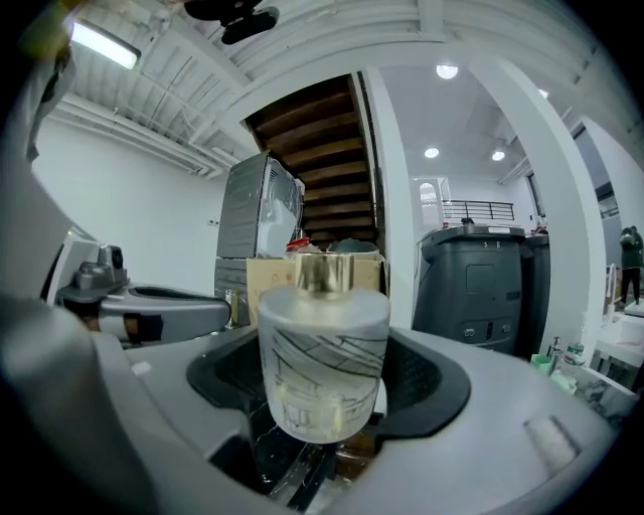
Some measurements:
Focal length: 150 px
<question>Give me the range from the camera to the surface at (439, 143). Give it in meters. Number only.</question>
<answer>3.375</answer>
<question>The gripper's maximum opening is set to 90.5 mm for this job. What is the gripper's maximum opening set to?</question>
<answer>The gripper's maximum opening is set to 90.5 mm.</answer>
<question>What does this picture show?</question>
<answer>A wide-angle view shows a frosted bottle with dark line patterns and a shiny gold cap close to the camera, in a white room with large dark bins and wooden stairs behind it.</answer>
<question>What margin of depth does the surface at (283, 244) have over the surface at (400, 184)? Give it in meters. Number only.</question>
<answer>0.519</answer>
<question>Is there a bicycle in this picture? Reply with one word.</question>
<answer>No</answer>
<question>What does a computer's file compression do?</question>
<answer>It encodes data in a more compact form so that files take up less storage space.</answer>
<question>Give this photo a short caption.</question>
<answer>Gold-capped bottle in a white workshop</answer>
